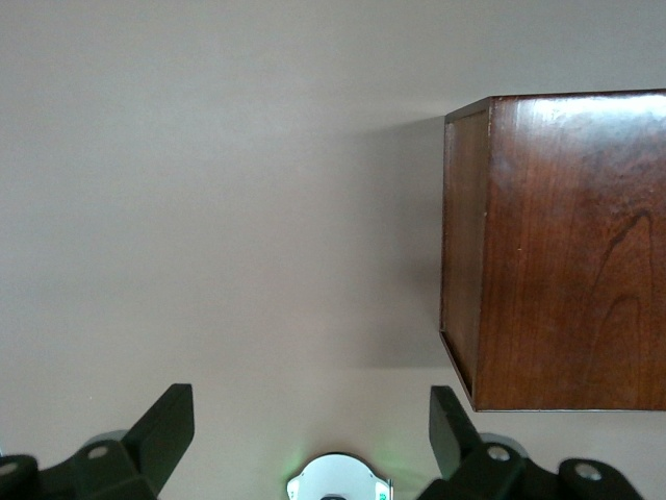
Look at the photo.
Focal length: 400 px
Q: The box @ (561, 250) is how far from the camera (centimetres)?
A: 41.4 centimetres
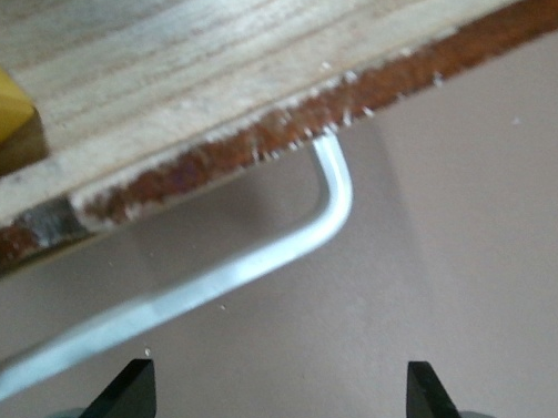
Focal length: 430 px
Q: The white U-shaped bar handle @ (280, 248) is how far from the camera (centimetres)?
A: 13.9 centimetres
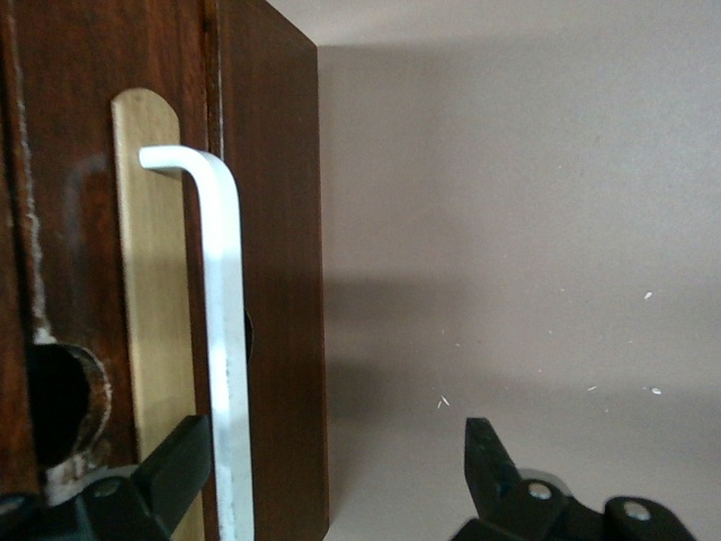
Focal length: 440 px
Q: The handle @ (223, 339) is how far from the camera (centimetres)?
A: 14.9 centimetres
